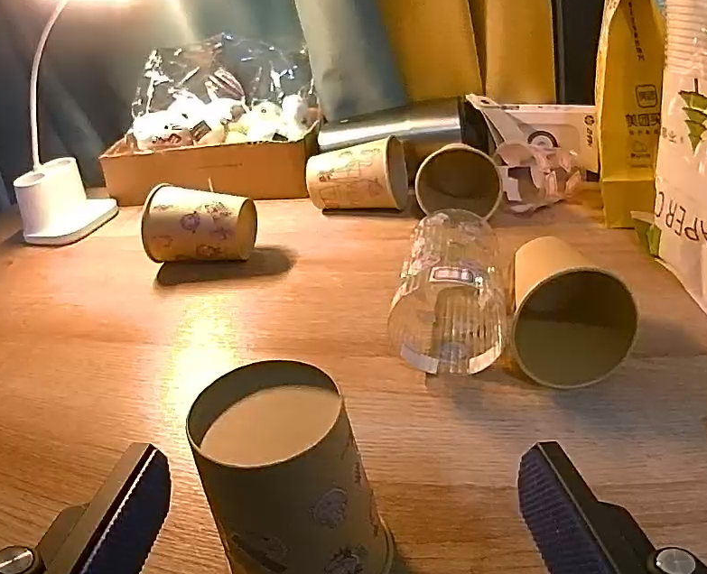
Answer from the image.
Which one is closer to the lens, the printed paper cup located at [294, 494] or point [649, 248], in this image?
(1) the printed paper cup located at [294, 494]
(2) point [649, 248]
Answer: 1
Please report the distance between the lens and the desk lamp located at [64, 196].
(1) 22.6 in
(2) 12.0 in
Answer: 1
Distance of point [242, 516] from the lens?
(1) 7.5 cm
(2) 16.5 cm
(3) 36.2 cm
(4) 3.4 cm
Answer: 2
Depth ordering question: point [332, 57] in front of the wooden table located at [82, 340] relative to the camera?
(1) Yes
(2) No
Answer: 2
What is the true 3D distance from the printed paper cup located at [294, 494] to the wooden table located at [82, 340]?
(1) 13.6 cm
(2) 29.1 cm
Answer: 2
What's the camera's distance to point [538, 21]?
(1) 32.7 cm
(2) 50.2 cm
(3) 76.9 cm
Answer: 2
